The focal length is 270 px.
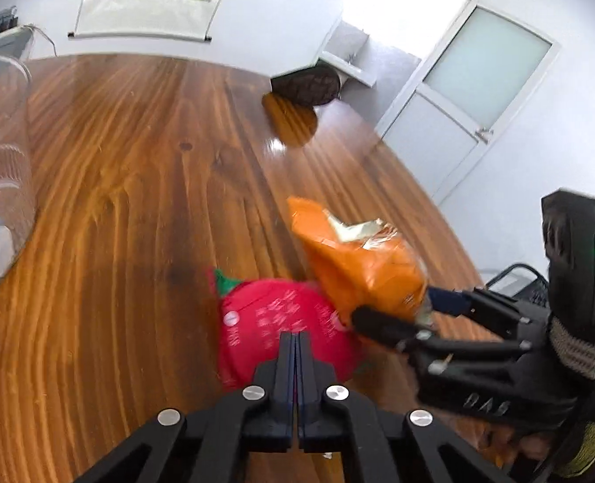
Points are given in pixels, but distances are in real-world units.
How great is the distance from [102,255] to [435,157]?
6.231 ft

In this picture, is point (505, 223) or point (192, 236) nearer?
point (192, 236)

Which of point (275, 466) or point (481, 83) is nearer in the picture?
point (275, 466)

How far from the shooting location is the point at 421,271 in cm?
14.9

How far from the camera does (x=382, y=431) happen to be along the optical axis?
5.6 cm

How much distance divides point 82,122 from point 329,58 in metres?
2.380

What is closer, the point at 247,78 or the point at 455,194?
the point at 247,78

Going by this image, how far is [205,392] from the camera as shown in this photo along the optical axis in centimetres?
12.3

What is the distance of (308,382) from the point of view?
0.082 metres

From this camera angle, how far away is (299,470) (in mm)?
112

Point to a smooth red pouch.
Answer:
(274, 325)

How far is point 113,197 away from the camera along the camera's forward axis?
17.6 centimetres

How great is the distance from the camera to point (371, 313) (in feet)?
0.457

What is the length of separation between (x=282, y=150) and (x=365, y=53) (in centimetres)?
257.9

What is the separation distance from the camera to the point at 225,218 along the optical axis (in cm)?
21.4

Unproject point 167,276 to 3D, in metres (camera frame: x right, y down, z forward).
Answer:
(-0.084, 0.021, 0.158)

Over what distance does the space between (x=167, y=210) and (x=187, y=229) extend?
24 millimetres

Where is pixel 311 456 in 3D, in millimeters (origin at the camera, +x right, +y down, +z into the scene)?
(9, 123, 120)
